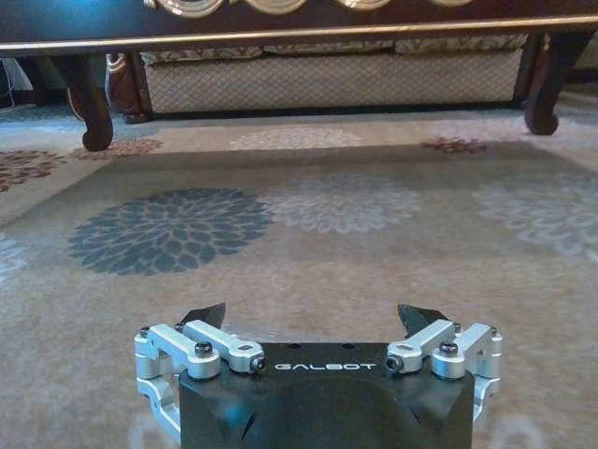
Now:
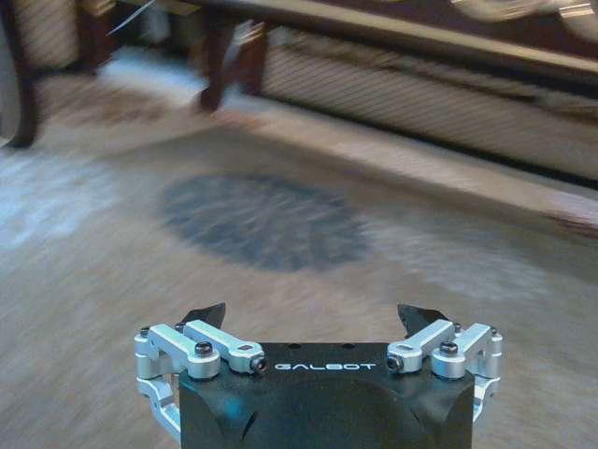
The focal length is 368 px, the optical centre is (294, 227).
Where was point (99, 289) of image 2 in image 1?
[32, 337]
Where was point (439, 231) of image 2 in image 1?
[328, 190]
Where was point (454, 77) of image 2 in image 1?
[318, 49]
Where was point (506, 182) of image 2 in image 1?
[388, 129]
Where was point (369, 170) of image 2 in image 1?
[263, 157]
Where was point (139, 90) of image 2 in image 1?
[22, 149]
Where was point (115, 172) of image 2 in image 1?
[19, 236]
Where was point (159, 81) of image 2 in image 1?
[41, 134]
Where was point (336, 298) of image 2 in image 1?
[243, 273]
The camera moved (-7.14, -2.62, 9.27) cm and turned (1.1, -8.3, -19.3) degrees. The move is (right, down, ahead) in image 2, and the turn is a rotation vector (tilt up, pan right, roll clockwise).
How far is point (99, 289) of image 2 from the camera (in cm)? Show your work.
Same point in image 1: (32, 337)
Lens distortion: small
With the camera's turn undone = (32, 337) rotated by (-1.1, 8.3, 19.3) degrees = (84, 258)
Parallax in y = 258 - 289 = -31 px
Pixels from centre = 258 - 227 = 31 px
Depth = (focal length * move down - pixels from centre * move ahead) / parallax = (368 * (-2.62) - 31 * 9.27) / (-31) = (-964.16 - 287.37) / (-31) = -1251.53 / (-31) = 40.4 cm
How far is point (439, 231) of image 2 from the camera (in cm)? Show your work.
Same point in image 1: (328, 190)
Lens distortion: small
With the camera's turn undone = (328, 190) rotated by (-1.1, 8.3, 19.3) degrees = (391, 219)
Parallax in x = 391 - 439 = -48 px
Pixels from centre = 391 - 294 = 97 px
Depth = (focal length * move right - pixels from centre * move ahead) / parallax = (368 * (-7.14) - 97 * 9.27) / (-48) = (-2627.52 - 899.19) / (-48) = -3526.71 / (-48) = 73.5 cm
